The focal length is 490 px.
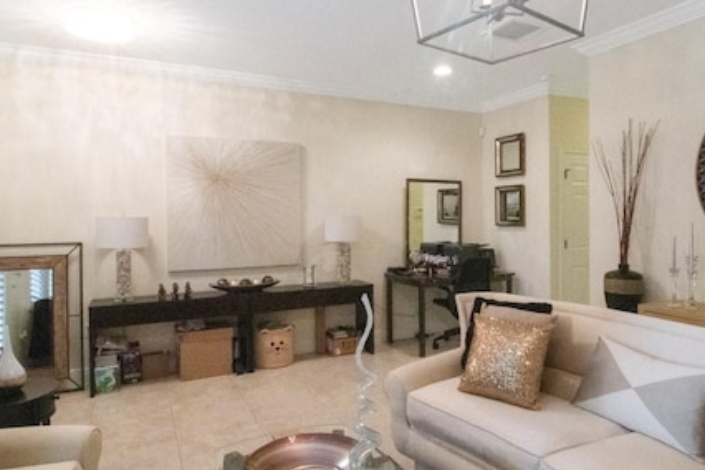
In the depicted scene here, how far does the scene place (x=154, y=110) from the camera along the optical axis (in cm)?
428

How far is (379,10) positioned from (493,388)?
7.72 ft

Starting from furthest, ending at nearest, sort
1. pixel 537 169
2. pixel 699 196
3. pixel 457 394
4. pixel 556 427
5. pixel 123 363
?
pixel 537 169 > pixel 123 363 > pixel 699 196 > pixel 457 394 > pixel 556 427

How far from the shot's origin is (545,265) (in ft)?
15.5

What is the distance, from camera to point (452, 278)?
4.60 metres

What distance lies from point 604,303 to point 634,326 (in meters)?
1.55

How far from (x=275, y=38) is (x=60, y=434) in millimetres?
2802

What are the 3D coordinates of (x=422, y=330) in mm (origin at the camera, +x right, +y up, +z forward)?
(696, -916, 4648)

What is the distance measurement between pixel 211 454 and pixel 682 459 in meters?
2.31

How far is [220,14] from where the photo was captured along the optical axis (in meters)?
3.19

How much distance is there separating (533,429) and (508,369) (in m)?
0.35

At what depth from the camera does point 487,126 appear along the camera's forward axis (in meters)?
5.53

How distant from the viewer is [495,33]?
351cm

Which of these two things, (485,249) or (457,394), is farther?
(485,249)

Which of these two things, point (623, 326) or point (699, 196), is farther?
point (699, 196)

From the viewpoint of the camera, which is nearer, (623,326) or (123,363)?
(623,326)

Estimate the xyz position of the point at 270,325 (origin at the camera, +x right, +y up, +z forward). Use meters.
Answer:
(-0.73, -0.83, 4.57)

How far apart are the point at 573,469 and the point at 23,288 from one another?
158 inches

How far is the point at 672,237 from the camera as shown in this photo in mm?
3069

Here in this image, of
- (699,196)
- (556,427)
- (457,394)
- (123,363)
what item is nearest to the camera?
(556,427)

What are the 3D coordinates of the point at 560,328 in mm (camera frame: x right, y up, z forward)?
(1058, -473, 2378)

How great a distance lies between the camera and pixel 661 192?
124 inches

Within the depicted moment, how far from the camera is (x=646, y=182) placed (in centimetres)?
324
